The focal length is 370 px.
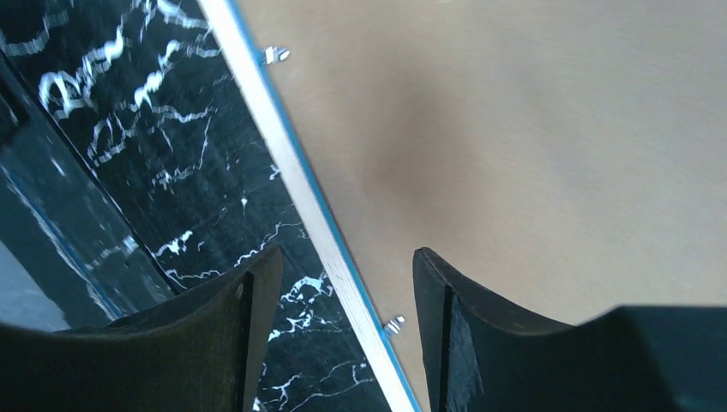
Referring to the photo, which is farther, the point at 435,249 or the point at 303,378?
the point at 303,378

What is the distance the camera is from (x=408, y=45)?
203 mm

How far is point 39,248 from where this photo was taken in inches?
12.27

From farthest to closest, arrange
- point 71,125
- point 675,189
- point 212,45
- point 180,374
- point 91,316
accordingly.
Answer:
1. point 91,316
2. point 71,125
3. point 212,45
4. point 675,189
5. point 180,374

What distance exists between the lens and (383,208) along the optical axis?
0.23 meters

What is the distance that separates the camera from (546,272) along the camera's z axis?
21.5cm

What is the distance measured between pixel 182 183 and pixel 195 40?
0.10 meters

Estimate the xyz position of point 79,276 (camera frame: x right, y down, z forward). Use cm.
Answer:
(-24.2, 5.7, 31.2)

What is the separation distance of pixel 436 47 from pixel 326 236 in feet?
0.42

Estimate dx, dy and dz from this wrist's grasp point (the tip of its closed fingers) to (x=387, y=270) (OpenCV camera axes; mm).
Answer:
(23, 22, 95)

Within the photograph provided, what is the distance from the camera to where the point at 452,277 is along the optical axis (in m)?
0.11

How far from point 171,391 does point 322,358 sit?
230 mm

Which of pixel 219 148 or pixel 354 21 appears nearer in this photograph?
pixel 354 21

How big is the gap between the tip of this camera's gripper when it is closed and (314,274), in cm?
11.7

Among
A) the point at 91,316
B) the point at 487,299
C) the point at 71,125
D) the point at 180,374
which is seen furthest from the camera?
the point at 91,316

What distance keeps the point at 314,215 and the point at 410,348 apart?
112mm

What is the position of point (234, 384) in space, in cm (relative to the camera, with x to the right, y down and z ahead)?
(-3.4, 4.5, 9.6)

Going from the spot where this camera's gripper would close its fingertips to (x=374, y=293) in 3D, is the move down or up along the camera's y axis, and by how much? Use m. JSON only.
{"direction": "down", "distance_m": 0.039}

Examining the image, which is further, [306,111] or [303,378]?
[303,378]

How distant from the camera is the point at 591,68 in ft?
0.60

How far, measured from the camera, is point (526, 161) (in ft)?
0.67

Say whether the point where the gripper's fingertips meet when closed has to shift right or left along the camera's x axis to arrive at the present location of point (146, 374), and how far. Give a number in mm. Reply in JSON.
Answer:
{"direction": "left", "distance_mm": 26}

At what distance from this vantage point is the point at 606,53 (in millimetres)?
180

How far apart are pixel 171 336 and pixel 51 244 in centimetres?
33.2

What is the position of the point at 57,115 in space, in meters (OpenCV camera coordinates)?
(-0.224, -0.069, 0.268)

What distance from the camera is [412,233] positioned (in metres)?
0.23

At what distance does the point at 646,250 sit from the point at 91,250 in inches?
15.32
